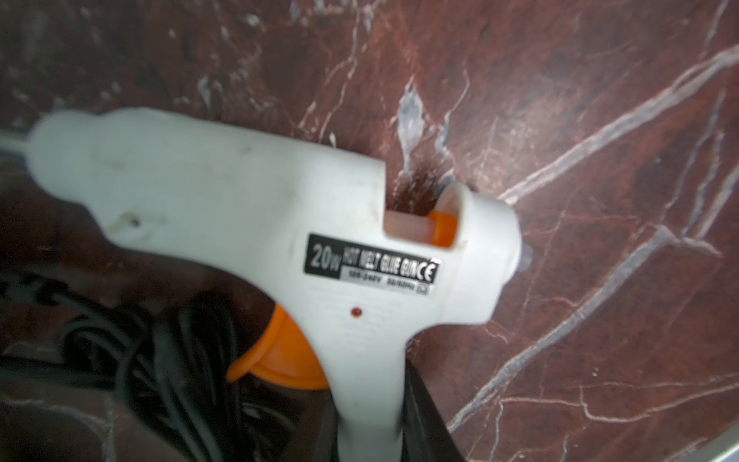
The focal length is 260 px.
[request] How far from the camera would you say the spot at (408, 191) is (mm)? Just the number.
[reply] 74
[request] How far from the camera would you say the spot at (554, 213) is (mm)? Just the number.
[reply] 76
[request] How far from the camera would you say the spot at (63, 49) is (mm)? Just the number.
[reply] 65
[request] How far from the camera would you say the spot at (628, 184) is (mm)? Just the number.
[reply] 73
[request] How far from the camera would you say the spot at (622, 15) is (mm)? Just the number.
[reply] 61
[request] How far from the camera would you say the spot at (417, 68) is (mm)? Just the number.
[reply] 65
